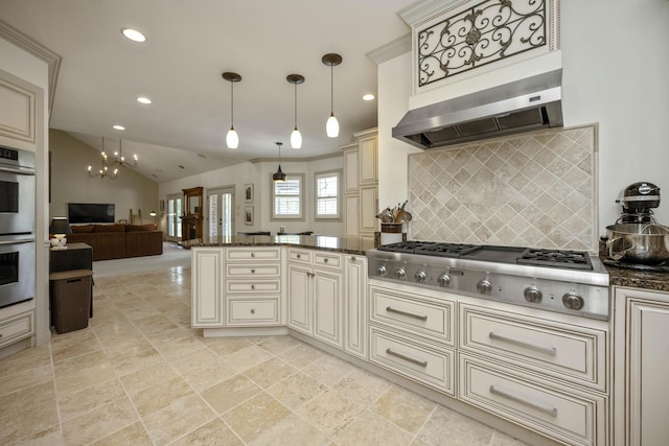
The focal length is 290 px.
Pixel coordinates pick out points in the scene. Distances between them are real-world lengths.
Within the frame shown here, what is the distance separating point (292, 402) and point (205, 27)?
277cm

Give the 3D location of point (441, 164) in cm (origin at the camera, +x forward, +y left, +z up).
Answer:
(231, -86, 47)

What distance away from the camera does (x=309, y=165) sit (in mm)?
7410

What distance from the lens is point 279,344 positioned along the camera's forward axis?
2533mm

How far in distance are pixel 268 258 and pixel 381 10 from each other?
2.14 meters

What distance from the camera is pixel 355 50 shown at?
258 centimetres

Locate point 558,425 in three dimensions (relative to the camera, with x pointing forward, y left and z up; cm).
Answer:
(132, -103, -93)

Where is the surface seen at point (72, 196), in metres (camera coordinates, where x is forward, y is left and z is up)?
(10.49, 9.53, 0.95)

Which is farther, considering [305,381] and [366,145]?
[366,145]

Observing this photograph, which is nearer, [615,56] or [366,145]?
[615,56]

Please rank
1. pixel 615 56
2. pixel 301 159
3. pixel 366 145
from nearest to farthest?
pixel 615 56, pixel 366 145, pixel 301 159

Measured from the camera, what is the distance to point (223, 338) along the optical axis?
8.67ft

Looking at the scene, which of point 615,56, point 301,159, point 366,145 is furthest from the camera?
point 301,159

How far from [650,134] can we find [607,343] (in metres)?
1.17

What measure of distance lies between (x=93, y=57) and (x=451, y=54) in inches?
125

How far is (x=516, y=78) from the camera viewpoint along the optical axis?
1.67 m

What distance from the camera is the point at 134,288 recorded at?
4.46 m

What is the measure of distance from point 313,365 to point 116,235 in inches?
300

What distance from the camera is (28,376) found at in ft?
6.61

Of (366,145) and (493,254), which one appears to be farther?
(366,145)

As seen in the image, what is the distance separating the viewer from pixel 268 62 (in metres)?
2.79

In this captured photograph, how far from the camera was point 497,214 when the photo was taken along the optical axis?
2.03 metres

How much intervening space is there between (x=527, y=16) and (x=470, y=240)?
1.43m
